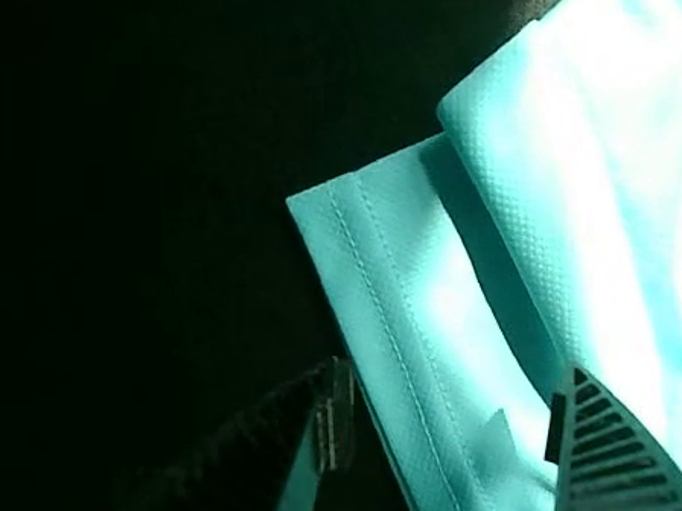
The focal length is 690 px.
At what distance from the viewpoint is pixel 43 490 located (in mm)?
193

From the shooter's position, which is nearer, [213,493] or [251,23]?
[213,493]

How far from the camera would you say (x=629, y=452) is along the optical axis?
0.102m

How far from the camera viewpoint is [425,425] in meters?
0.176

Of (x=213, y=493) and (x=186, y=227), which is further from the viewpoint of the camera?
(x=186, y=227)

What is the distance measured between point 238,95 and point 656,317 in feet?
0.379

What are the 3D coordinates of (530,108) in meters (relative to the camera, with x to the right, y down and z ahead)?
(0.043, -0.033, 0.155)

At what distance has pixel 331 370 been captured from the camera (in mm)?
132

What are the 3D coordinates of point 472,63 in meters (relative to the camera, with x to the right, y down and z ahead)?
(0.032, -0.046, 0.167)

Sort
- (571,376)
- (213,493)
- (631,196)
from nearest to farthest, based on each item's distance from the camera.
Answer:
(213,493) < (571,376) < (631,196)

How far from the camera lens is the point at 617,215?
0.161 meters

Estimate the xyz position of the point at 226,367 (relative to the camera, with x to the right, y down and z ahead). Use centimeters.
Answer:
(-3.0, 2.9, 18.3)

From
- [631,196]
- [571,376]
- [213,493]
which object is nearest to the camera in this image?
[213,493]

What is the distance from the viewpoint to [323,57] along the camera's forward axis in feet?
0.561

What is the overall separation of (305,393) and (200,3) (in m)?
0.103

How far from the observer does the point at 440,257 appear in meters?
0.171

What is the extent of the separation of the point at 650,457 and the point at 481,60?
10.2cm

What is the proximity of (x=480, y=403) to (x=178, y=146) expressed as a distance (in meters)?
0.100

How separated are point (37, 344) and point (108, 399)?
0.94 inches

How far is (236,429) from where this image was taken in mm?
112

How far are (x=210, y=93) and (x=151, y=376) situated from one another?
2.97 inches

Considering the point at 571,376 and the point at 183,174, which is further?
the point at 183,174

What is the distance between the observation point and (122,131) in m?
0.179
